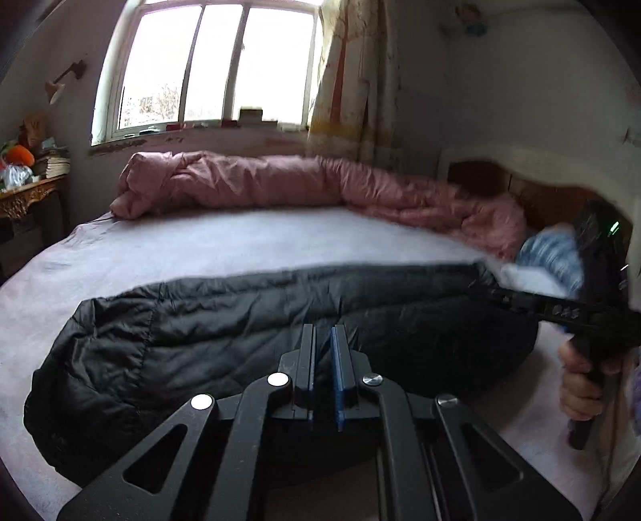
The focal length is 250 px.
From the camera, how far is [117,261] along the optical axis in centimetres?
39.6

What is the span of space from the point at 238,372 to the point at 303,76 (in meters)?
1.583

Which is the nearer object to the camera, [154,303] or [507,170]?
[154,303]

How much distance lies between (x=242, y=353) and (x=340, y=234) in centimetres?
58.7

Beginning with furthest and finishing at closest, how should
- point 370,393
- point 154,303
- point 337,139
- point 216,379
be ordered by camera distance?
point 337,139, point 154,303, point 216,379, point 370,393

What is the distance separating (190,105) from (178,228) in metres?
0.957

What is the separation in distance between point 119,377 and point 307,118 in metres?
1.501

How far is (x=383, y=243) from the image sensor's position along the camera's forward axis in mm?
655

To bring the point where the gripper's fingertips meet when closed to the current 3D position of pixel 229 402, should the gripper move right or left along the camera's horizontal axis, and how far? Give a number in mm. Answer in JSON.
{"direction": "left", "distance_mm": 28}

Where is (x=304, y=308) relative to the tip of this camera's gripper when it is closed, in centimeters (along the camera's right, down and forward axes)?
(-1.0, -0.6, 4.5)

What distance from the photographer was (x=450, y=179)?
4.621 feet

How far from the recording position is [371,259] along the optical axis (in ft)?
1.776

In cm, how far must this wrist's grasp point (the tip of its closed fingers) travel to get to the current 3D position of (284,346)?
2.8

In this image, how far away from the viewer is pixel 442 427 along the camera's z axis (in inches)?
1.96

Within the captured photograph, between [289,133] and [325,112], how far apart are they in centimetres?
22.4

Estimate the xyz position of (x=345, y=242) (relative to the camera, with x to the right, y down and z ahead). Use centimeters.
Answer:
(6.9, -6.6, 63.2)

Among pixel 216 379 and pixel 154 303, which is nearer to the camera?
pixel 216 379

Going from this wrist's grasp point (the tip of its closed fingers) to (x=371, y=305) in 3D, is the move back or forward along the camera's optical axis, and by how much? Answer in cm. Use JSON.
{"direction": "forward", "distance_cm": 5.5}

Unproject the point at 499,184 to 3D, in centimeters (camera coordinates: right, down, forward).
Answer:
(103.3, -47.6, 107.0)

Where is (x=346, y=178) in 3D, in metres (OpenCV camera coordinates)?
(0.118, -0.378, 0.987)

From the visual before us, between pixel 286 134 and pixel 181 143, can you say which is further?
pixel 286 134

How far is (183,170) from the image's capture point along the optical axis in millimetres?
765

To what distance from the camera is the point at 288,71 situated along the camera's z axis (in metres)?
1.112

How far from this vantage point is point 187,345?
13.6 centimetres

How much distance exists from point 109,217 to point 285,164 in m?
0.761

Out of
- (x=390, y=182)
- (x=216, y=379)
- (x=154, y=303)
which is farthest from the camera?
(x=390, y=182)

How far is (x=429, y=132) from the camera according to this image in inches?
54.31
